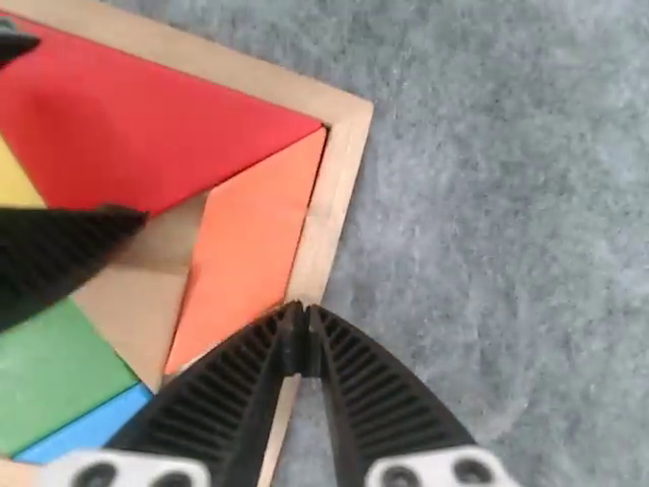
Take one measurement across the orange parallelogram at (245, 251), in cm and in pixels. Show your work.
True size ~ 2.7 cm
Edge pixels: (197, 238), (293, 264)
Apparent size = sqrt((293 - 197)**2 + (264 - 238)**2) = 99 px
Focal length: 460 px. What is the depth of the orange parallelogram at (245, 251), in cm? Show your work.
Depth = focal length * true size / apparent size = 460 * 2.7 / 99 = 12.5 cm
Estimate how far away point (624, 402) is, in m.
0.151
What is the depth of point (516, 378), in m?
0.144
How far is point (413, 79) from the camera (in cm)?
13.6
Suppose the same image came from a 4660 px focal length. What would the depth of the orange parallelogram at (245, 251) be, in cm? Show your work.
Depth = focal length * true size / apparent size = 4660 * 2.7 / 99 = 127.1 cm
